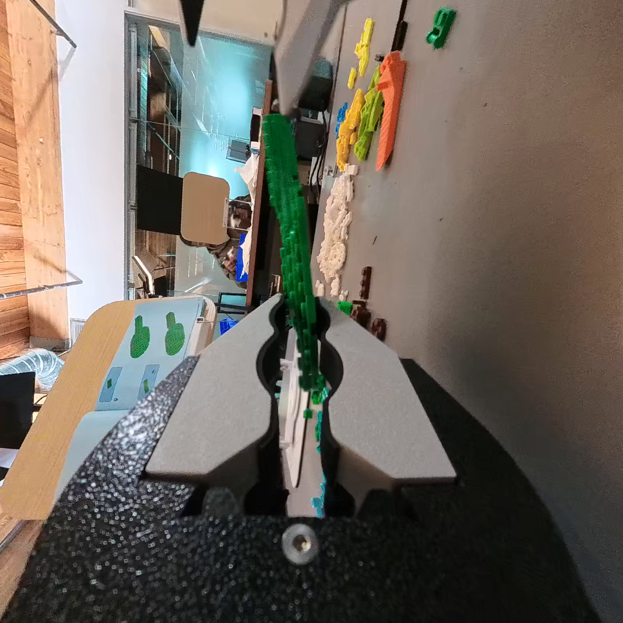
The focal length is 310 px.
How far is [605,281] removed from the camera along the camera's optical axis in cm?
7.7

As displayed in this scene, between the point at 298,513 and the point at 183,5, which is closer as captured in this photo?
the point at 183,5

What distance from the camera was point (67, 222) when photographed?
3466mm

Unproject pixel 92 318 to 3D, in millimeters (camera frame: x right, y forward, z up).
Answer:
(-390, 529, -16)

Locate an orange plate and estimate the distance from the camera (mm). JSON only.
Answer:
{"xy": [389, 108], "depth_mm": 222}

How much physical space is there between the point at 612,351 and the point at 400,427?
0.164 ft

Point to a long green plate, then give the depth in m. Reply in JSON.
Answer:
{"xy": [289, 216], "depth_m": 0.138}

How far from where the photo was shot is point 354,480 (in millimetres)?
68

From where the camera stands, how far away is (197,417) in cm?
7.2

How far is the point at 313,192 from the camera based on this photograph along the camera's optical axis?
531 mm

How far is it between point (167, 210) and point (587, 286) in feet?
5.754

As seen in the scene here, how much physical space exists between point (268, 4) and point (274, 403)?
15.655ft

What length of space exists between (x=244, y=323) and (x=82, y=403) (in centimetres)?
45.6

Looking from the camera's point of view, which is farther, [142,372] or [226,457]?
[142,372]

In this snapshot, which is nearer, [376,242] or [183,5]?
[183,5]

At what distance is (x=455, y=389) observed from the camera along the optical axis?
122 mm

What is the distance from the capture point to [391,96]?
221 millimetres

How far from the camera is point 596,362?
2.97 inches

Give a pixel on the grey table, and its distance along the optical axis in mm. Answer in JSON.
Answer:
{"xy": [526, 240], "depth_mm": 101}

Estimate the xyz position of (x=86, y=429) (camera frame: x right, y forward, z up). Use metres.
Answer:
(-0.295, 0.377, -0.156)
